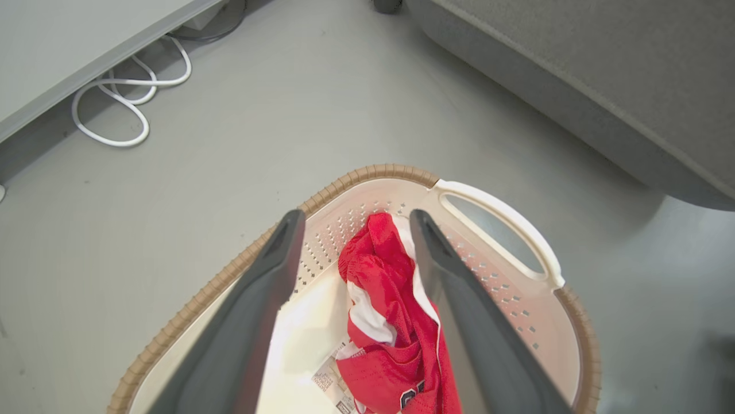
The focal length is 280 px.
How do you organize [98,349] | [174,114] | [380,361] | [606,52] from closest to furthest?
[380,361] → [606,52] → [98,349] → [174,114]

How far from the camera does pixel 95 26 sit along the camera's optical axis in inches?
13.44

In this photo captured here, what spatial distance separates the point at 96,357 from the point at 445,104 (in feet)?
1.855

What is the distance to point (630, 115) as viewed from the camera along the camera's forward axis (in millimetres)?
293

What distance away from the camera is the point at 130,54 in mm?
394

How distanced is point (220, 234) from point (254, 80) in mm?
261

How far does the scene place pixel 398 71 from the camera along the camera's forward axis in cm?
47.8

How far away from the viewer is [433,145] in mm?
422

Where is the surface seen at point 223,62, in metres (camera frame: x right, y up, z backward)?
(-0.244, 0.231, -0.474)

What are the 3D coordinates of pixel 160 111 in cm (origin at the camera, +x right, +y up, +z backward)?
(-32.1, 13.5, -43.1)

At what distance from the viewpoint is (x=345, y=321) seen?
0.311 metres

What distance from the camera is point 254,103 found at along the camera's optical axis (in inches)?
17.37

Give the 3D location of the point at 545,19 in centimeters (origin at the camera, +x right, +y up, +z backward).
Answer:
(19.0, 18.9, -29.1)

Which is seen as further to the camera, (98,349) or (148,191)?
(148,191)

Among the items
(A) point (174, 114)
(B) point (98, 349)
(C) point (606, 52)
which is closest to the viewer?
(C) point (606, 52)

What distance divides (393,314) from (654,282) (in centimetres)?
36.4

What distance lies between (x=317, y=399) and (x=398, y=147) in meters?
0.328

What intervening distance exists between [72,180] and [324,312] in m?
0.407

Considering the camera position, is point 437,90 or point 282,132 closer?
point 282,132

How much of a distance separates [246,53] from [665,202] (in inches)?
27.57

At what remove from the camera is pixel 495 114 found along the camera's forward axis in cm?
44.8

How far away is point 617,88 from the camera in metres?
0.284

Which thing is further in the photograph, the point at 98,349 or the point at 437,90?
the point at 437,90
